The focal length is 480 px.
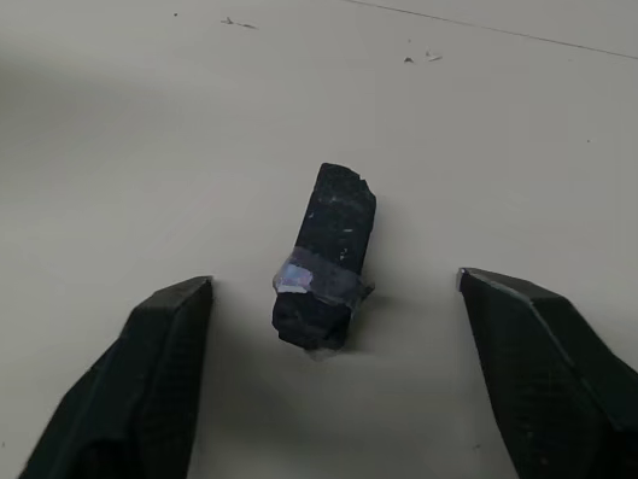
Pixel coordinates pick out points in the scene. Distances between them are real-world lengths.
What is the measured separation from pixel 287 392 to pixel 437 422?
0.100 ft

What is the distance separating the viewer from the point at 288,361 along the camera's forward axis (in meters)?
0.100

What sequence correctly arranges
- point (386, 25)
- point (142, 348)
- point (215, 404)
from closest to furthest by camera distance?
1. point (142, 348)
2. point (215, 404)
3. point (386, 25)

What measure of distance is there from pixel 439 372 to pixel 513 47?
0.383ft

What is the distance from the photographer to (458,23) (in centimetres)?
16.5

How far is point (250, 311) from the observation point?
0.343 feet

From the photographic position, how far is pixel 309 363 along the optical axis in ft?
0.329

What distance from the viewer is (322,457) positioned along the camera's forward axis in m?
0.091

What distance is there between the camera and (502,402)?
83mm

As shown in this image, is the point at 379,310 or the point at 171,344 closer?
the point at 171,344

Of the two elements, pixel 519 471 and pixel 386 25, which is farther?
pixel 386 25

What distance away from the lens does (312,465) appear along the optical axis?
90mm

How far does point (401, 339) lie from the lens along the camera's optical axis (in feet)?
0.344

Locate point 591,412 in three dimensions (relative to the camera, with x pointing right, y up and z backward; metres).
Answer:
(0.035, -0.022, -0.062)

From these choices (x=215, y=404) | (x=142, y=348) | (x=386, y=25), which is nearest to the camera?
(x=142, y=348)

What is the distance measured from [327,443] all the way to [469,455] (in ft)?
0.090

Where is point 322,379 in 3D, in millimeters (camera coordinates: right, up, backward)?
(1, -29, -99)

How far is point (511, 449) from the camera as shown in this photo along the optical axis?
79 mm

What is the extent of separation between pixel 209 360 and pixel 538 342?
0.203 feet

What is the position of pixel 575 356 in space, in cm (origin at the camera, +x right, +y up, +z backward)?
(3.5, -1.6, -6.6)

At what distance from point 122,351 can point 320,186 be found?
5.3 centimetres

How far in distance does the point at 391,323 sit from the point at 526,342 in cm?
3.5

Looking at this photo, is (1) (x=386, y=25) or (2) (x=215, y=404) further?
(1) (x=386, y=25)
